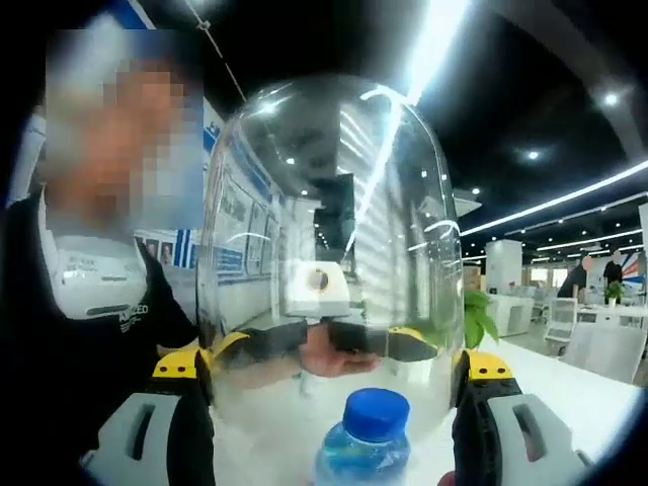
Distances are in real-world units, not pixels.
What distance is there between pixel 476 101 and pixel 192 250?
323.8 centimetres

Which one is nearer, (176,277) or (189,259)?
(176,277)

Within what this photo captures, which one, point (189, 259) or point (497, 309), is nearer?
point (189, 259)

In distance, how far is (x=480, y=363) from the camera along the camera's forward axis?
2.88 inches

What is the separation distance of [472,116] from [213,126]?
2829 mm

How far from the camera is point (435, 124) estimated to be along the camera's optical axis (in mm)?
1990

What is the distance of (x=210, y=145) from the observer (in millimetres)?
1779

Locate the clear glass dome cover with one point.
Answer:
(329,254)

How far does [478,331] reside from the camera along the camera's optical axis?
391mm

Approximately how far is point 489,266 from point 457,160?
3715 millimetres

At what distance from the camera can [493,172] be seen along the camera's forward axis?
2.392 metres

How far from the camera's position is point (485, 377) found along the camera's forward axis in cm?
6.2

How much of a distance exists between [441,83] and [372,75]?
0.691 m

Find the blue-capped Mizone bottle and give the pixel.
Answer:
[365, 440]

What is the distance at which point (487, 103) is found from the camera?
137.4cm

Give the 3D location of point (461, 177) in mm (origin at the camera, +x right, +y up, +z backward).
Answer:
(2028, 1149, -2828)

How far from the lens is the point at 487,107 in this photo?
4.669 feet

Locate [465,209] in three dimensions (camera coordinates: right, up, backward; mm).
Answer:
(2586, 805, -3583)

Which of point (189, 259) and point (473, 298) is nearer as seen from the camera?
point (473, 298)
